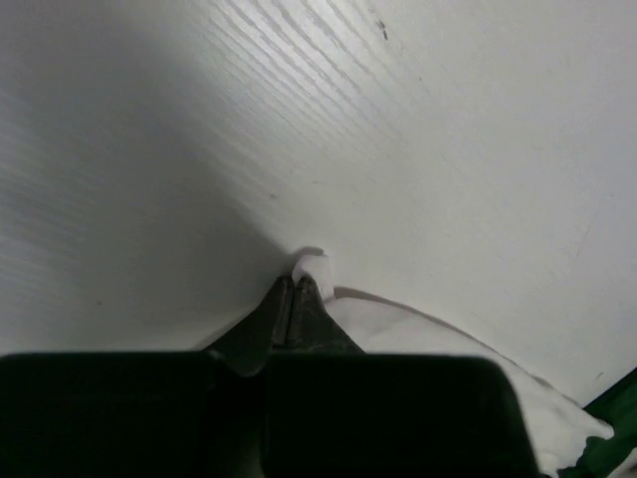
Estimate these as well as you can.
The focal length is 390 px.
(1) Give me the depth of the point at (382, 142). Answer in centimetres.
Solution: 13 cm
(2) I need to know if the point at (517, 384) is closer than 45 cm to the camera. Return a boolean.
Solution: True
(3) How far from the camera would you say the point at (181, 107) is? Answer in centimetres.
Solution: 10 cm
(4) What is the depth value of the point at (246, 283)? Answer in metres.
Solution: 0.14 m
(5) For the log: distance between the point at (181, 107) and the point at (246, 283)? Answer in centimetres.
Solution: 7 cm
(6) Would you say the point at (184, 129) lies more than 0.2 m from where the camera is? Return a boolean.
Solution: False
